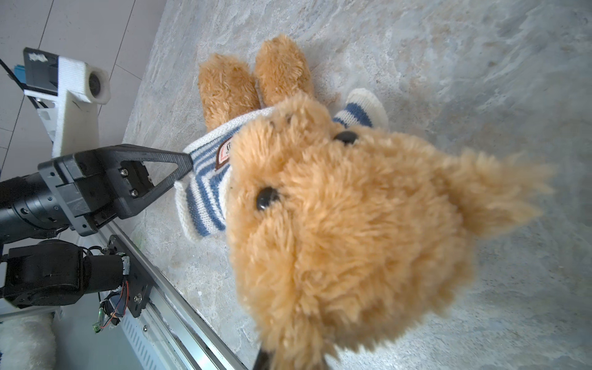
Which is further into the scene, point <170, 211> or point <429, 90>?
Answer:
Point <170, 211>
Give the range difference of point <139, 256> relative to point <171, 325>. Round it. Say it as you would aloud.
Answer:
Eight centimetres
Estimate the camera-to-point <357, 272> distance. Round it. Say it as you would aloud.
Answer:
Six centimetres
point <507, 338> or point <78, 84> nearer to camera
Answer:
Point <507, 338>
